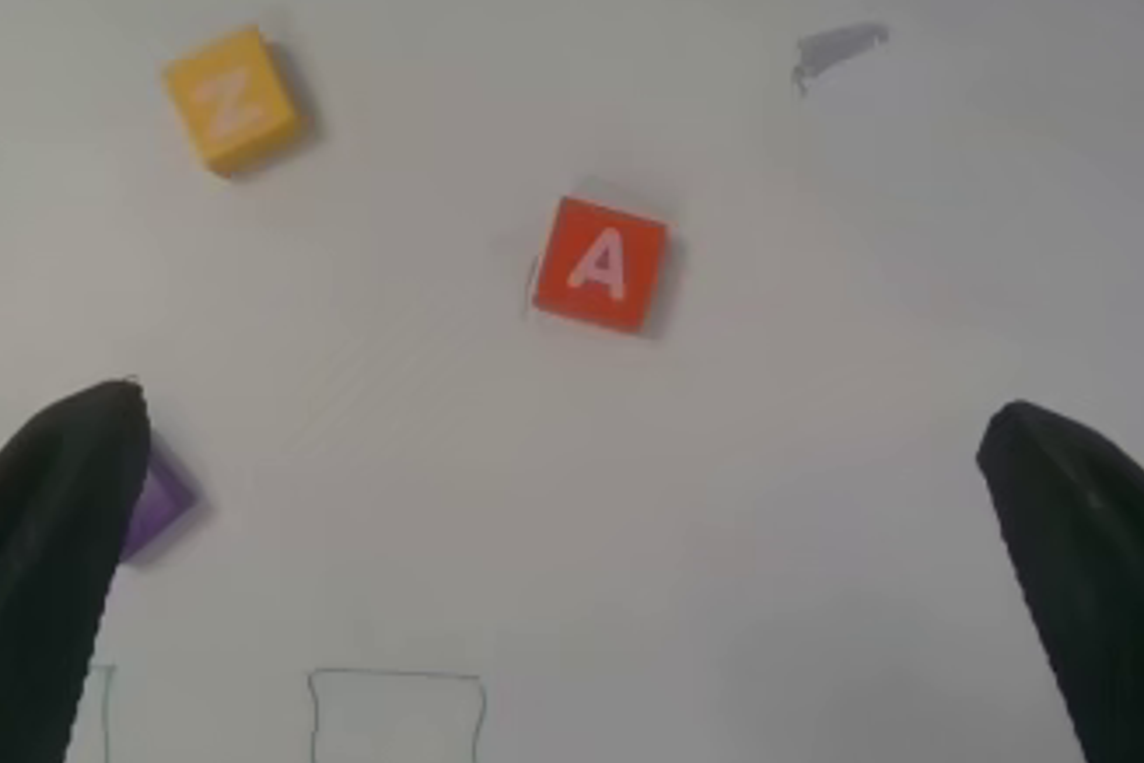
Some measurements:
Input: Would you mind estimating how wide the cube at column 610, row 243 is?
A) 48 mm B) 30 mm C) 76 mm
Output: B
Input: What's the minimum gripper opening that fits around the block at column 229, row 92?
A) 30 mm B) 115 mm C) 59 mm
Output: A
